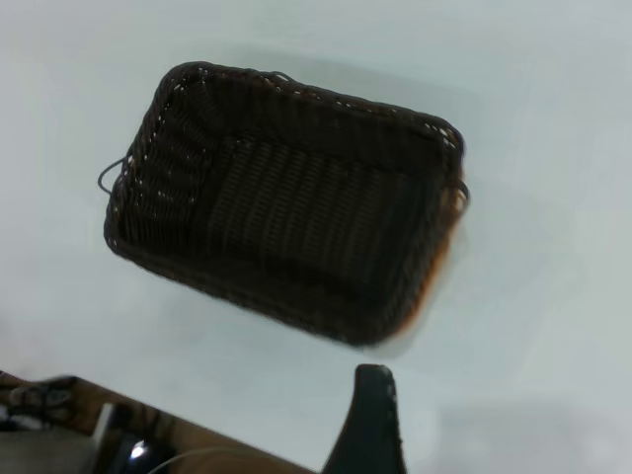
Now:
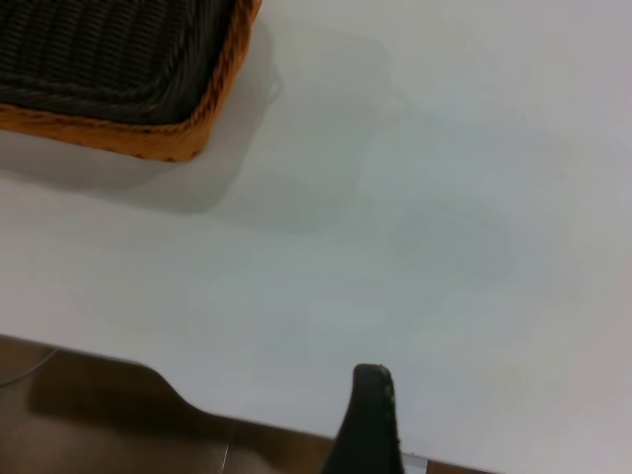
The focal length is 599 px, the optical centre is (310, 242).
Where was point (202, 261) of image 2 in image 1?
hidden
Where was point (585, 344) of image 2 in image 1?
out of view
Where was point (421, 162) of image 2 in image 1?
[590, 349]
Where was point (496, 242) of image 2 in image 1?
out of view
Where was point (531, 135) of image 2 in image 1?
out of view
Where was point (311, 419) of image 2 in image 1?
out of view
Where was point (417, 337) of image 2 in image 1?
out of view
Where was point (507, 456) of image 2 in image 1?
out of view
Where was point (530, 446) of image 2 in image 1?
out of view
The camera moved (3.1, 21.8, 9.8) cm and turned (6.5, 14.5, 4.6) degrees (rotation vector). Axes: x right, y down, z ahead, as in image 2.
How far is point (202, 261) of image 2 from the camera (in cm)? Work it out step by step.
In image 1: hidden, so can't triangulate
Depth by eye ≈ 46.8 cm
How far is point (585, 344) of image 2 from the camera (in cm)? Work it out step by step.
In image 1: out of view, so can't triangulate
Depth by eye ≈ 45.3 cm
